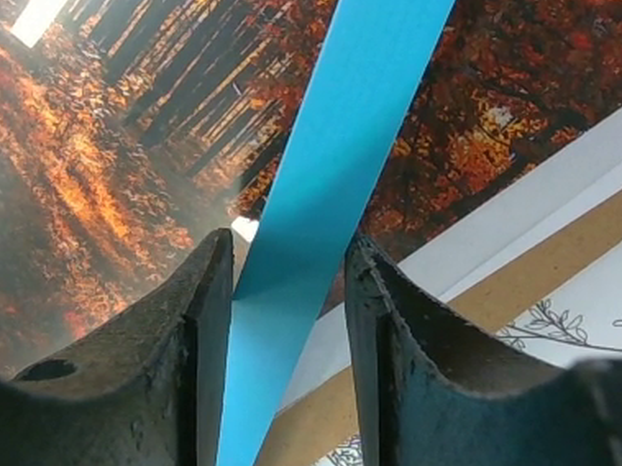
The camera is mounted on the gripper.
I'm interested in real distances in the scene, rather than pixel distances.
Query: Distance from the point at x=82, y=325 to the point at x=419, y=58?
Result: 12.5 cm
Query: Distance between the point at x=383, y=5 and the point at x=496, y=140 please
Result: 4.7 cm
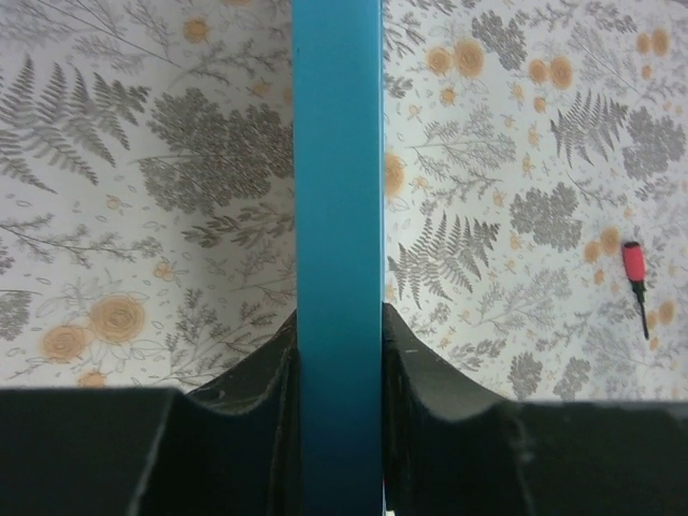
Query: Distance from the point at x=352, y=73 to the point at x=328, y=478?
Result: 9.0 cm
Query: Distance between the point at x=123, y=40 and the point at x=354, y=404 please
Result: 36.4 cm
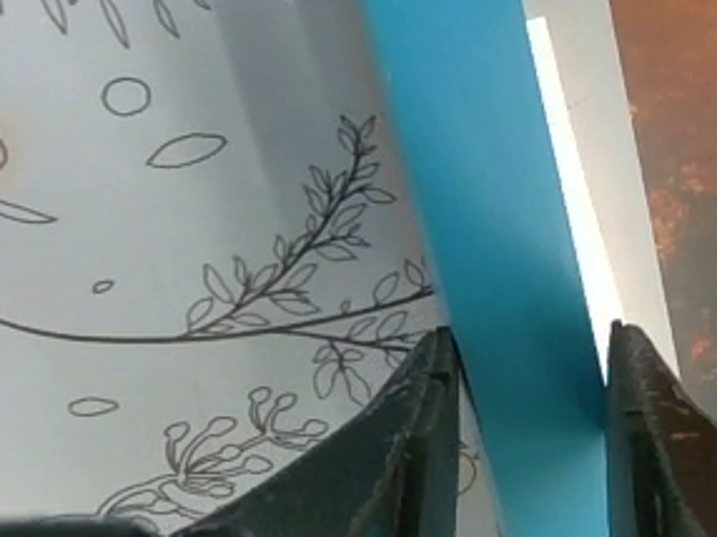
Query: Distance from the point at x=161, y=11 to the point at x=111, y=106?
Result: 1.6 cm
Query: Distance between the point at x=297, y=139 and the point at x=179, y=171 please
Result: 1.8 cm
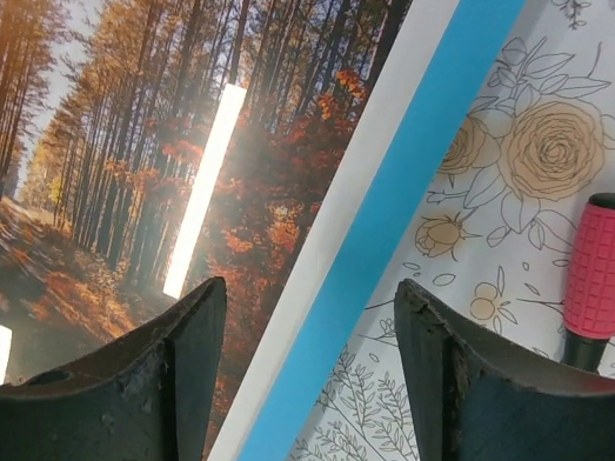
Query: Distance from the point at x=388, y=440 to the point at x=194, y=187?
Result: 15.4 cm
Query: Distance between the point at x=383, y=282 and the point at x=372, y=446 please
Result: 8.7 cm
